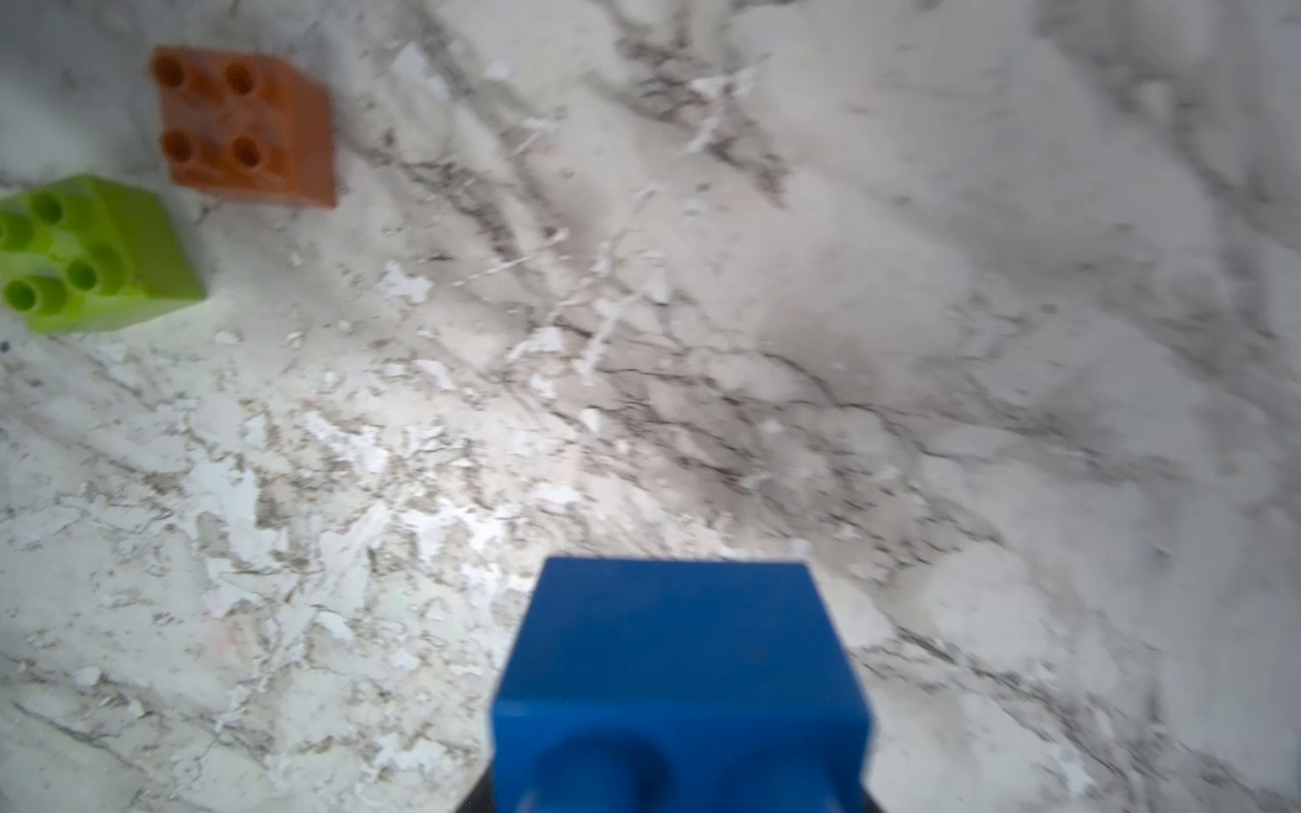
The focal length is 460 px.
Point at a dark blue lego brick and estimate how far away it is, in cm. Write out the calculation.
Pixel: (679, 684)
Edge pixels: (500, 685), (857, 685)
Size in the image = 857 - 500 = 357 px
Physical size ≈ 4.6 cm
Distance = focal length · physical size / size in the image = 460 · 4.6 / 357 = 5.9 cm
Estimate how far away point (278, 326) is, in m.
0.145
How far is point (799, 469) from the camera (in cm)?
16.9
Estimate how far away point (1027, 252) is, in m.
0.163
